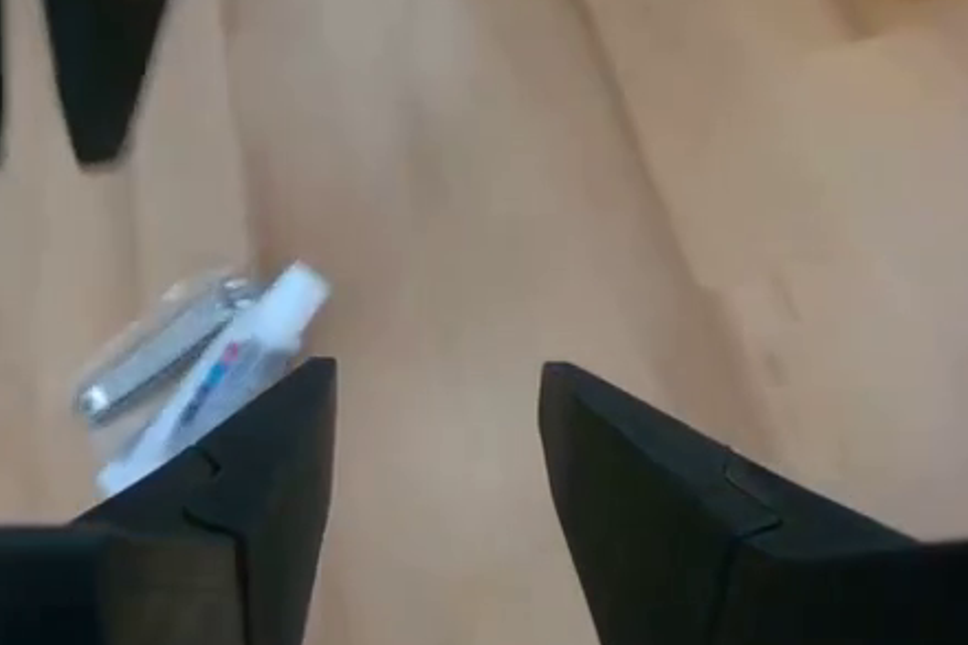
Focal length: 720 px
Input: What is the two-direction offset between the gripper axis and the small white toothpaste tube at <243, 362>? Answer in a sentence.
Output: To line the gripper up with the small white toothpaste tube at <243, 362> in its own frame, it should move 5.6 centimetres left and 5.4 centimetres down.
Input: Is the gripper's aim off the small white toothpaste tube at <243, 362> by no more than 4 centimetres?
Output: no
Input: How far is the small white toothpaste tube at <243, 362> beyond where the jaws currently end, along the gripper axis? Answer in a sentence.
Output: The axial distance from the jaws to the small white toothpaste tube at <243, 362> is 10.7 centimetres.
